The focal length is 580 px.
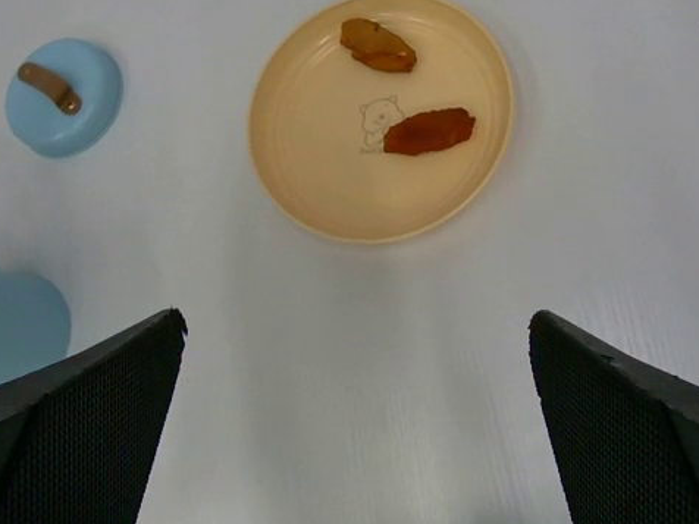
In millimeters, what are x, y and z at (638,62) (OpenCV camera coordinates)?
(207, -143, 398)

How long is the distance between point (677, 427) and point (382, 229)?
1.120 feet

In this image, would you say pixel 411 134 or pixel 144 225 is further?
pixel 144 225

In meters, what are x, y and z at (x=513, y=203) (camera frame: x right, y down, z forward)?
(0.116, -0.042, 0.403)

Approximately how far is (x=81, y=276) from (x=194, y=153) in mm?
141

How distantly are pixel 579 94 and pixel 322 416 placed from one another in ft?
0.968

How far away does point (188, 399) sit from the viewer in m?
0.442

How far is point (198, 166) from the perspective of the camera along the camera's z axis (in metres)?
0.478

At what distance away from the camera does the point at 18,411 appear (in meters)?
0.085

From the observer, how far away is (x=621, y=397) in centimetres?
9.5

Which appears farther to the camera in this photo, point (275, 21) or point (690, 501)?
point (275, 21)

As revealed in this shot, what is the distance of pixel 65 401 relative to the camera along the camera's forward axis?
0.095 meters

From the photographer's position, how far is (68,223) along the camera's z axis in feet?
1.649

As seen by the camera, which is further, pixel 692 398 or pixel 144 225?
pixel 144 225

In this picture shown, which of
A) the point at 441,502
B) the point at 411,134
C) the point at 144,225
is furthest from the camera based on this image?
the point at 144,225

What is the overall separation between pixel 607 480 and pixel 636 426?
18 millimetres

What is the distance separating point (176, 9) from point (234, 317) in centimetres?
29.0

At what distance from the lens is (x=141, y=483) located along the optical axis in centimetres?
12.8

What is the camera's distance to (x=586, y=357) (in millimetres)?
111

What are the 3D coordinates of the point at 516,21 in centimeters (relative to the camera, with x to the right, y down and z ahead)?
(12.8, -18.4, 42.8)

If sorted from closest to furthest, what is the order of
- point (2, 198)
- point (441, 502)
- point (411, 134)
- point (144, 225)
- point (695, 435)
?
1. point (695, 435)
2. point (441, 502)
3. point (411, 134)
4. point (144, 225)
5. point (2, 198)

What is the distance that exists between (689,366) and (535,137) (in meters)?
0.182

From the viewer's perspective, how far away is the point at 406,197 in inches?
16.64
